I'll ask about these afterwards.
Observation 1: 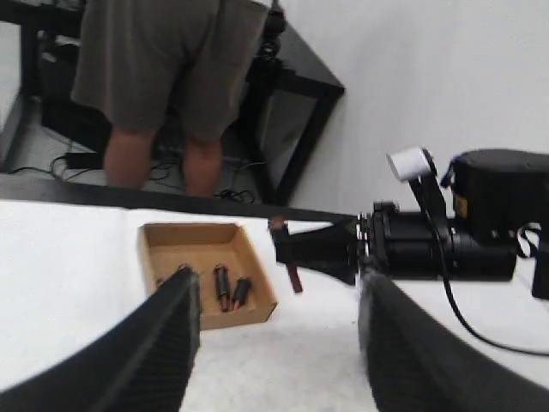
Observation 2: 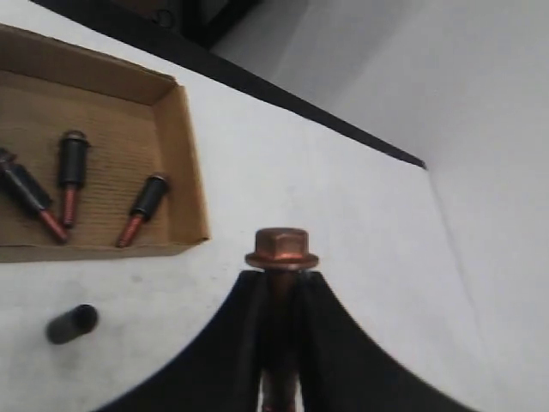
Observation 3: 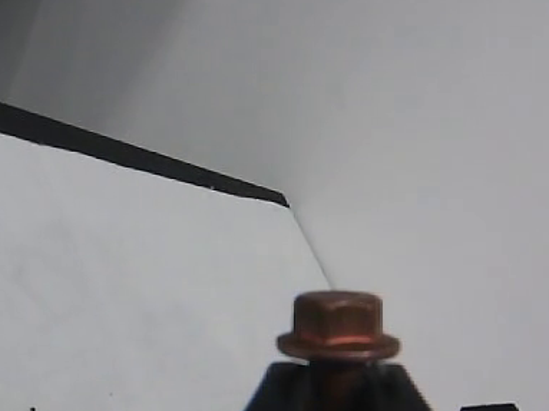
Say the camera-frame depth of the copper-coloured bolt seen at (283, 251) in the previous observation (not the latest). Roughly 0.106 m.
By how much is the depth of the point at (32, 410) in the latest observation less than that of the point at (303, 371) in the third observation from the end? 0.071 m.
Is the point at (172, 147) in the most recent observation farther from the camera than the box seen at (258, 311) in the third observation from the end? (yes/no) Yes.
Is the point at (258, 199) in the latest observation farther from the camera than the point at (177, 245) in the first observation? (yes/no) Yes.
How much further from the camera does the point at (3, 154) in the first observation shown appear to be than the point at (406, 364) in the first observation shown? Roughly 1.442 m.
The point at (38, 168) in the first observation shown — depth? Roughly 1.558 m.
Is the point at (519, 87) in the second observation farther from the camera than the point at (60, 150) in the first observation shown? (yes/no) No.
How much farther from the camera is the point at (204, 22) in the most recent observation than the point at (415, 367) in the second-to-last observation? 0.485 m.
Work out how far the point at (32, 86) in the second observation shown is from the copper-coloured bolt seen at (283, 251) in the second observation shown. Roughly 0.301 m.
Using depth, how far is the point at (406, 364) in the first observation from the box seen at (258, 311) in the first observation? Roughly 0.443 m.
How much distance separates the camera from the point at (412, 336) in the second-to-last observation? Roughly 0.566 m.
